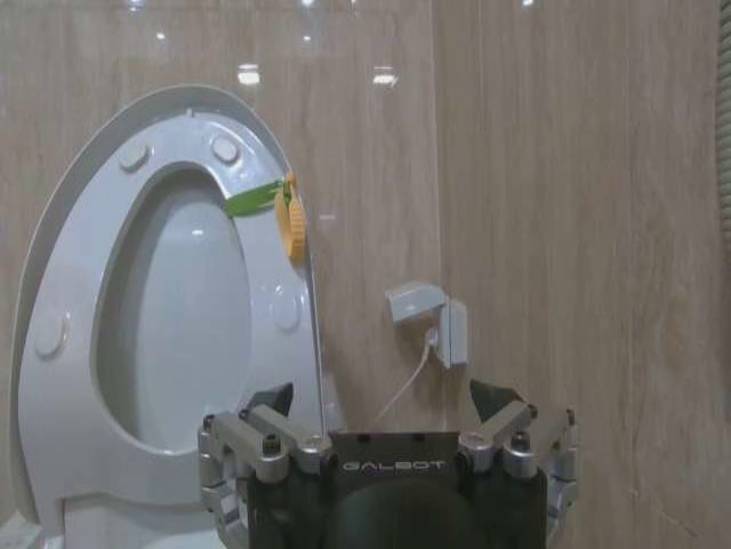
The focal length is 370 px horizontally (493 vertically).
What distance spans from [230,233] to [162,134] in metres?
0.146

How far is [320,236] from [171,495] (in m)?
0.467

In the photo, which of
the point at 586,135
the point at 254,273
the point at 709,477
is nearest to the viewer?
the point at 709,477

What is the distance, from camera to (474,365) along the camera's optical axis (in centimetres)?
67.4

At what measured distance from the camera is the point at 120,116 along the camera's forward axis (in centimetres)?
54.5

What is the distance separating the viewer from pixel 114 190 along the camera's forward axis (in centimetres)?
50.7

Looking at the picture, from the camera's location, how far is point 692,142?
260 mm

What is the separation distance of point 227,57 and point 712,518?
893mm

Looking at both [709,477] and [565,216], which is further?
[565,216]

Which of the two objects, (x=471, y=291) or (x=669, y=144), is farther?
(x=471, y=291)

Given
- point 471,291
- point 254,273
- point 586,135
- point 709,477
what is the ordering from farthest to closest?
point 471,291
point 254,273
point 586,135
point 709,477

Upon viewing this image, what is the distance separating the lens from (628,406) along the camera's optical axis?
1.066 ft

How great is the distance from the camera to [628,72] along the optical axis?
31.2 centimetres

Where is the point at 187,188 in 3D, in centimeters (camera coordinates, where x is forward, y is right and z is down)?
(54.4, -27.0, -9.9)

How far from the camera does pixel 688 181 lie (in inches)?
10.41

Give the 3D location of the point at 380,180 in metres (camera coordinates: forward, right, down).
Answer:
(0.800, 0.023, -0.158)

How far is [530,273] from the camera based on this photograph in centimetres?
47.7

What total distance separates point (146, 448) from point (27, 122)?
643 mm

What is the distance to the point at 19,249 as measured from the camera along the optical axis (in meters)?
0.712

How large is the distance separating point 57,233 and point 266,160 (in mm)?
290

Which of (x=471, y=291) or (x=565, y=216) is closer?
(x=565, y=216)

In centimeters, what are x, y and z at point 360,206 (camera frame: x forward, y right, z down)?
(79.4, -2.1, -11.5)

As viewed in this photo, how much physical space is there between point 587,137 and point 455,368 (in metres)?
0.456
